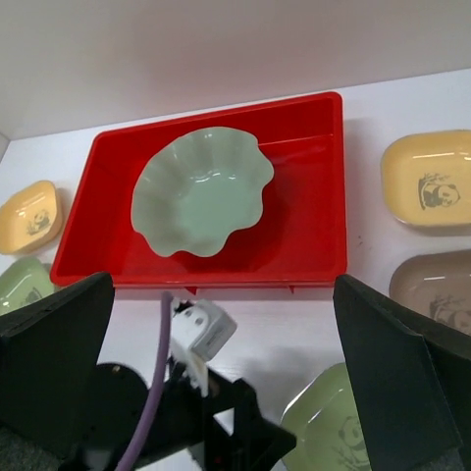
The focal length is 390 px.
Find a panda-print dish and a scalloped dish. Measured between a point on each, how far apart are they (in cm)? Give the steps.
Panda-print dish: at (444, 179), depth ≈ 52.2 cm
Scalloped dish: at (198, 190), depth ≈ 64.0 cm
Offset in the image plane ≈ 34.7 cm
Depth offset = 64.0 - 52.2 = 11.8 cm
Straight-line distance = √(offset in the image plane² + depth offset²) = √(34.7² + 11.8²) = 36.7 cm
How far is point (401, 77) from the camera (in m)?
0.623
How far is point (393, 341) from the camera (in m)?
0.091
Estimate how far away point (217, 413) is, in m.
0.331
